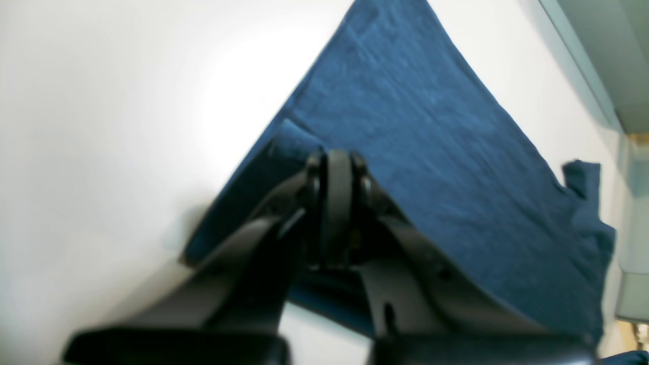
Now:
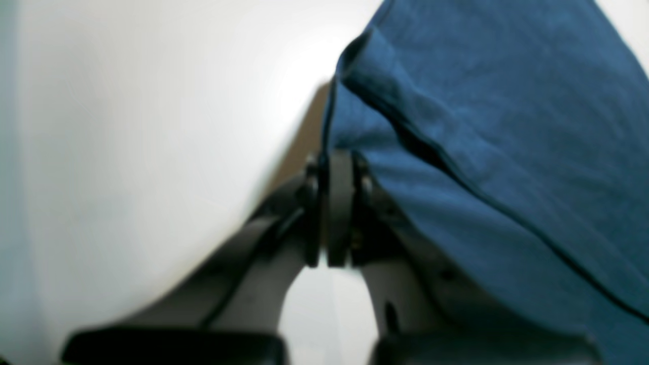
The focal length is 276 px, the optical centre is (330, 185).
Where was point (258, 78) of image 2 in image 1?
[142, 164]
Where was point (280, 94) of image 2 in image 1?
[164, 177]
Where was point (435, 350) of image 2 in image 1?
on the gripper
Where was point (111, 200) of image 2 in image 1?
out of view
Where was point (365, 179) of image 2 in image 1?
on the gripper
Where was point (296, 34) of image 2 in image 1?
[182, 120]
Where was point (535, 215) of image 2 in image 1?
hidden
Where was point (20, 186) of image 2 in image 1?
out of view
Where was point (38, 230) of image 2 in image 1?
out of view
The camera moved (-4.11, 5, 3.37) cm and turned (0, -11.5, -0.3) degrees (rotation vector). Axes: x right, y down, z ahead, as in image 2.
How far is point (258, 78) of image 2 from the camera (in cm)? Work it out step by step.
In image 1: (142, 164)
Lens distortion: small
Corrected for the turn = (142, 164) rotated by (0, 11.5, 0.3) degrees = (214, 165)
Shift in y = 165 - 78 = 87 px
Pixels from centre = 165 - 185 = -20 px
Depth = (focal length * move down - pixels from centre * move ahead) / shift = (276 * 5 - (-20) * 3.37) / 87 = (1380 - (-67.4)) / 87 = 1447.4 / 87 = 16.6 cm
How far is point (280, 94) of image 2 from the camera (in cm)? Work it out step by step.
In image 1: (164, 177)
Lens distortion: small
Corrected for the turn = (164, 177) rotated by (0, 11.5, 0.3) degrees = (232, 177)
Shift in y = 177 - 94 = 83 px
Pixels from centre = 177 - 185 = -8 px
Depth = (focal length * move down - pixels from centre * move ahead) / shift = (276 * 5 - (-8) * 3.37) / 83 = (1380 - (-26.96)) / 83 = 1406.96 / 83 = 17.0 cm
